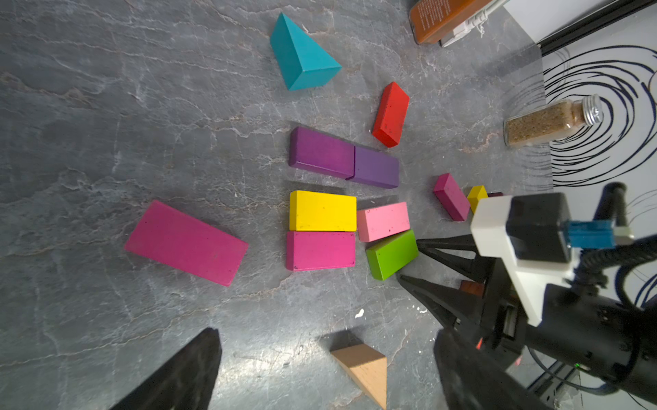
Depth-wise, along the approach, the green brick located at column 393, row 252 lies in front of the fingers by 4.9 inches.
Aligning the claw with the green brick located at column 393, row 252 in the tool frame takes 2.7 inches to the right and 2.2 inches down.
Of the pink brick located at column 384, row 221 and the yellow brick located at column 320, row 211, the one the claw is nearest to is the yellow brick.
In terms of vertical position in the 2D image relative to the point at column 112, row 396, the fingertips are further up.
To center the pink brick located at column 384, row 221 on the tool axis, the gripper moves 2.3 inches to the right and 1.0 inches down.
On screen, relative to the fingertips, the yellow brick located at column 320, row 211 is higher.
